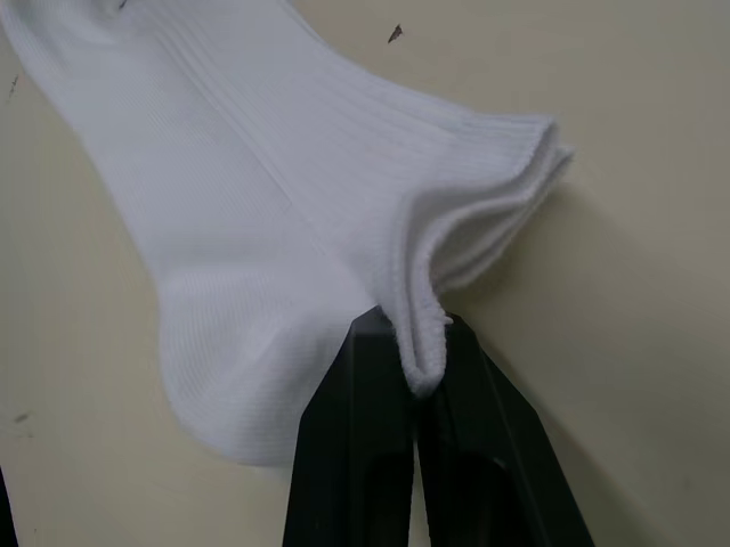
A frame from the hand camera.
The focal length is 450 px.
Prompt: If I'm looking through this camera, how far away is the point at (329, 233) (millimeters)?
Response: about 111 mm

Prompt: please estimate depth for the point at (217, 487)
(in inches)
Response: about 4.2 in

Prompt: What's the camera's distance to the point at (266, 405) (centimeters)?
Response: about 8.8 cm

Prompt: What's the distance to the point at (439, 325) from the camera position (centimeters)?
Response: about 7.1 cm

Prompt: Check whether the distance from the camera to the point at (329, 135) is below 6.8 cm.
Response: no

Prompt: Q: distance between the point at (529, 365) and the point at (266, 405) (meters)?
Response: about 0.058 m

